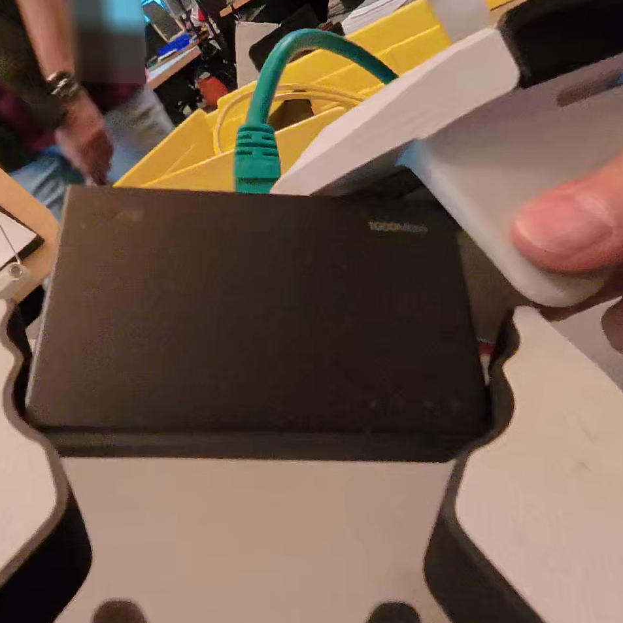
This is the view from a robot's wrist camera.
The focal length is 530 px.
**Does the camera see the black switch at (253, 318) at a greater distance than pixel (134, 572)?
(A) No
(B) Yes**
A

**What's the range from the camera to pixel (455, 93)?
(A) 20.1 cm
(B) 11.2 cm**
B

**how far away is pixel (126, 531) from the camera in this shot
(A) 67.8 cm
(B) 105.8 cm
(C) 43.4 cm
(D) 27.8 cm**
D

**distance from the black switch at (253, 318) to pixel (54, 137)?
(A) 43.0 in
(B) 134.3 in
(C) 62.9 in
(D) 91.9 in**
A

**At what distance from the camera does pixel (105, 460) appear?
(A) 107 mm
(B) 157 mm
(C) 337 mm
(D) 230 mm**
C

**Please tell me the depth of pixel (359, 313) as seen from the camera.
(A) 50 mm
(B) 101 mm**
B

